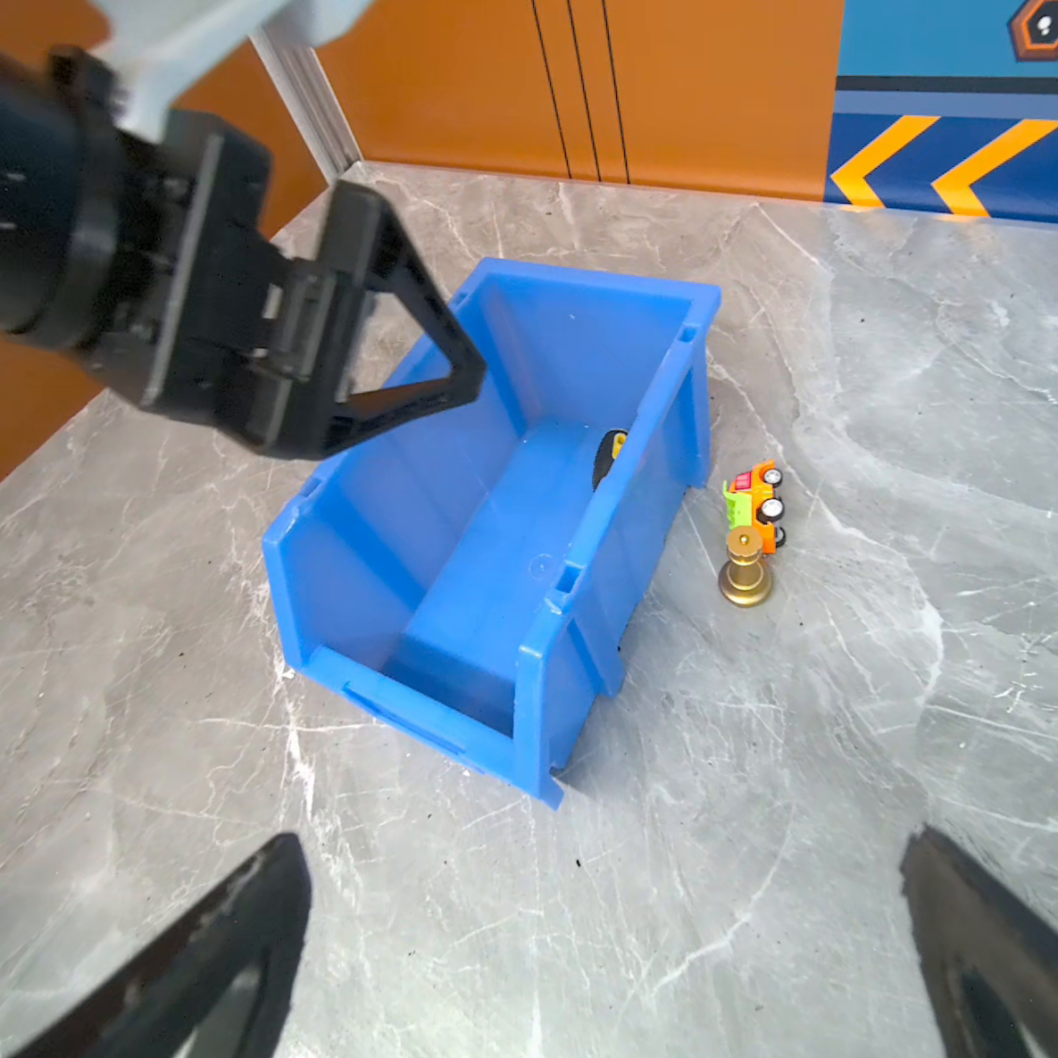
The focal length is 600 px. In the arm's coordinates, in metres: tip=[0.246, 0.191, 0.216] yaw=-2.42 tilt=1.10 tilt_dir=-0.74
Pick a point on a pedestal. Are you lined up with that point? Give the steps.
Pedestal: at (744, 569)
Where the gripper would land if it went straight down: (696, 935)
Error right in the picture ≈ 0.041 m
Error up in the picture ≈ 0.151 m
Picture right, in the arm's axes = (cos(yaw), sin(yaw)) = (cos(-2.42), sin(-2.42)) = (-0.751, -0.661)
Picture up, in the arm's axes = (-sin(yaw), cos(yaw)) = (0.661, -0.751)
Move = error right * picture right + error up * picture up = 0.041 * (-0.751, -0.661) + 0.151 * (0.661, -0.751) = (0.069, -0.141) m
New position = tip + move = (0.246, 0.191) + (0.069, -0.141) = (0.315, 0.050) m
Distance to move = sqrt(0.069^2 + (-0.141)^2) = 0.157 m
Lined up (within 0.02 m)? 0.157 >= 0.02, so no
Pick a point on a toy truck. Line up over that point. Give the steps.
Toy truck: at (753, 506)
Where the gripper would land if it went straight down: (696, 935)
Error right in the picture ≈ 0.051 m
Error up in the picture ≈ 0.188 m
Picture right, in the arm's axes = (cos(yaw), sin(yaw)) = (cos(-2.42), sin(-2.42)) = (-0.751, -0.661)
Picture up, in the arm's axes = (-sin(yaw), cos(yaw)) = (0.661, -0.751)
Move = error right * picture right + error up * picture up = 0.051 * (-0.751, -0.661) + 0.188 * (0.661, -0.751) = (0.086, -0.175) m
New position = tip + move = (0.246, 0.191) + (0.086, -0.175) = (0.332, 0.016) m
Distance to move = sqrt(0.086^2 + (-0.175)^2) = 0.195 m
Lined up before the move (within 0.02 m)? 0.195 >= 0.02, so no
